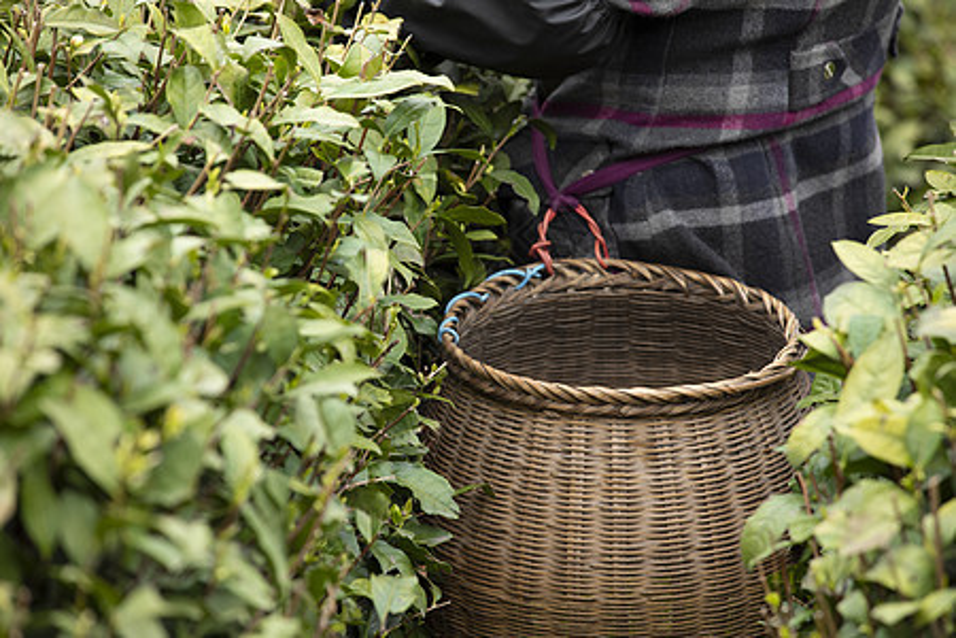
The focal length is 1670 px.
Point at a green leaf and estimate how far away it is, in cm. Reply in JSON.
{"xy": [383, 86], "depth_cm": 104.4}
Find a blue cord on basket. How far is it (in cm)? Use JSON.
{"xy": [483, 296], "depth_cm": 133.1}
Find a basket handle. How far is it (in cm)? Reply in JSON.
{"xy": [544, 241], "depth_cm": 137.1}
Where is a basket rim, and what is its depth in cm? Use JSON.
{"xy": [636, 392], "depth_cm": 116.1}
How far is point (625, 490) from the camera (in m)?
1.17
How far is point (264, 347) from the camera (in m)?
0.87
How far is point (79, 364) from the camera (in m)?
0.81
